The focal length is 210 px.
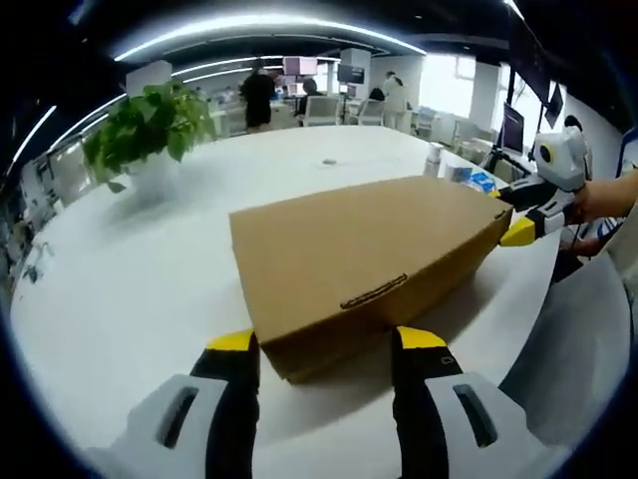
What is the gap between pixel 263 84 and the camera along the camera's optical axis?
2052 mm

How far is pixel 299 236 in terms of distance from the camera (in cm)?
13.8

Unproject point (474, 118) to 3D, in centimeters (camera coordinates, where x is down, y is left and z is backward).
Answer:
(-267.2, -329.1, -329.0)

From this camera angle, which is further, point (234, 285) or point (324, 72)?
point (324, 72)

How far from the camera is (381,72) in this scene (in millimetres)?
4724

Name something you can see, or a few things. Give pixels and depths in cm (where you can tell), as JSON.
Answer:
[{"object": "brown cardboard shoe box", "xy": [364, 269], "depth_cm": 10.8}, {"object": "white table", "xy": [130, 279]}]

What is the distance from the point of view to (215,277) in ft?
0.796

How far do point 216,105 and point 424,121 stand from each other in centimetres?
493.1

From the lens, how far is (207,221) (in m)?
0.338

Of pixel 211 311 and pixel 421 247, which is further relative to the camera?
pixel 211 311

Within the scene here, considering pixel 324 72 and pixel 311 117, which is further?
pixel 324 72

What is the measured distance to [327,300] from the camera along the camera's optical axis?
92 mm

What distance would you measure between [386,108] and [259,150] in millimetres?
3268

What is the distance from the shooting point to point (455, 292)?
0.234m

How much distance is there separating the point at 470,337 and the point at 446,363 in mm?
173

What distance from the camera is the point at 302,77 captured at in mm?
2683

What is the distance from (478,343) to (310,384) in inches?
7.50

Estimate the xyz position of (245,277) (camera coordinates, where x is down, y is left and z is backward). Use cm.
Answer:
(2.2, 4.5, -10.8)
